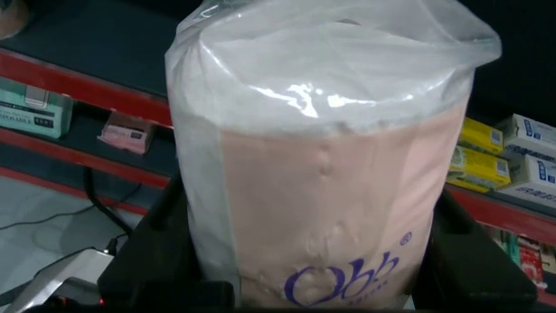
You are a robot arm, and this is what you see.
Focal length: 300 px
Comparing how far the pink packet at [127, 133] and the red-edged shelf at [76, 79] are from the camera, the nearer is the red-edged shelf.
